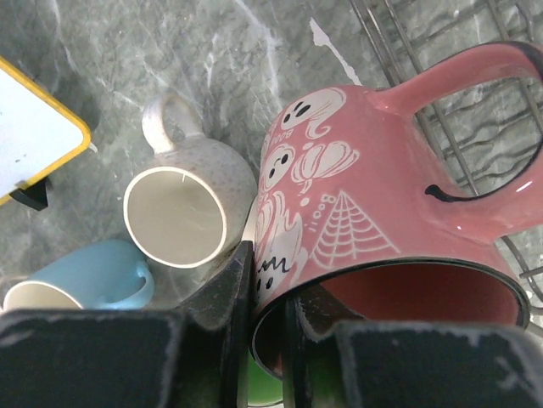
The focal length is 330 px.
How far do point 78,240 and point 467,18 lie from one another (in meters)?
0.41

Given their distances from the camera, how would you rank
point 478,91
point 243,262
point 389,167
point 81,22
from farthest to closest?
point 81,22
point 478,91
point 243,262
point 389,167

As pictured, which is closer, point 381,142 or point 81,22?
point 381,142

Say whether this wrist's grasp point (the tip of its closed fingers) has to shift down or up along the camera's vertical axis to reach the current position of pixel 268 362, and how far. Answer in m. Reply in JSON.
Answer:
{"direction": "down", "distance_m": 0.038}

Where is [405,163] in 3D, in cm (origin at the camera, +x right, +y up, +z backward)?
(4.0, 1.3, -9.8)

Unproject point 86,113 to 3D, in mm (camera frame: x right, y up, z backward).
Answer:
(-173, 87, -309)

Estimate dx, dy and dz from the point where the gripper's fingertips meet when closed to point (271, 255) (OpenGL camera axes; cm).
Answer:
(-0.1, 0.4, 4.9)

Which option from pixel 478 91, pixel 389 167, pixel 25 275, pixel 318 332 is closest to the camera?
pixel 318 332

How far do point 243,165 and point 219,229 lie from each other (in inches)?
2.75

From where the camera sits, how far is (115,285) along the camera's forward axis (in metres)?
0.29

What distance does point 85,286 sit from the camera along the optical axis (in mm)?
266

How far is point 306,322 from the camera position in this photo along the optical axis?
0.245ft

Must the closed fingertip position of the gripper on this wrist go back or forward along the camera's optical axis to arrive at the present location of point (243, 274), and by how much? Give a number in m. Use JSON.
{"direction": "back", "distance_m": 0.043}

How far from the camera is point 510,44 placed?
87 mm

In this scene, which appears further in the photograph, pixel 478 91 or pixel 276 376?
pixel 478 91

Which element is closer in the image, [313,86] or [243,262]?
[243,262]

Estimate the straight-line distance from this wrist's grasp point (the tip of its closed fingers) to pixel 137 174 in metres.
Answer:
0.13

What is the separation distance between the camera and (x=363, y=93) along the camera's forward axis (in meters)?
0.13

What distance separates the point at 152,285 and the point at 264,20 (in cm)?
23.6

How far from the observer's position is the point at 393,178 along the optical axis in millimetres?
93

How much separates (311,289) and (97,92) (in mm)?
294

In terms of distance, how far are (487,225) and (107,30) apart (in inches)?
12.51

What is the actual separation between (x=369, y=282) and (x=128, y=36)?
0.904 feet

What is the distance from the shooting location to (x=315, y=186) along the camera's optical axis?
10.2cm

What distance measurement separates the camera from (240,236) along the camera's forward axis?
240 millimetres

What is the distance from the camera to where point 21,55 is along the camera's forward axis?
11.84 inches

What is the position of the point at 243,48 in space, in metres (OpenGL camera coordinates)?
(-0.022, 0.128, -0.267)
